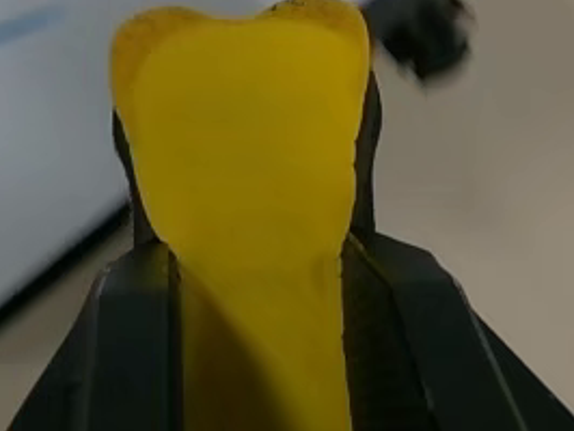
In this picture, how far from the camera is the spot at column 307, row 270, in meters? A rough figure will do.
Around 0.09 m.

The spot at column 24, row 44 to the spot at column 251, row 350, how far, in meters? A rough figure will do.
Around 0.11 m.

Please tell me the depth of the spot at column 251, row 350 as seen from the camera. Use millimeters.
Around 91 mm.

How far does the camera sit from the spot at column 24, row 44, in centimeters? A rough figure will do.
Around 18 cm.

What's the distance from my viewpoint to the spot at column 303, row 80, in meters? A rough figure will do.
Around 0.10 m.

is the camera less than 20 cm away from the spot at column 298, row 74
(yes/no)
Yes.

